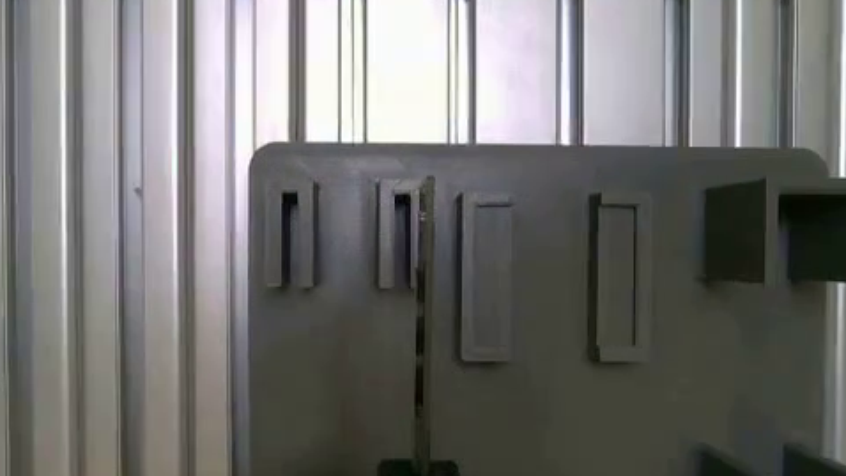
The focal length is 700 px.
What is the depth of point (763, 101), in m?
0.255
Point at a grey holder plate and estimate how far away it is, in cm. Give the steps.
Position in the image: (627, 344)
Edges: (251, 346), (822, 368)
Apparent span = √((822 - 251)² + (368 - 346)²) = 571 px
Physical span ≈ 20.5 cm
Depth = focal length · physical span / apparent span = 700 · 20.5 / 571 = 25.1 cm
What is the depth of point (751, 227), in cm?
21.7
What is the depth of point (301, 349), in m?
0.244
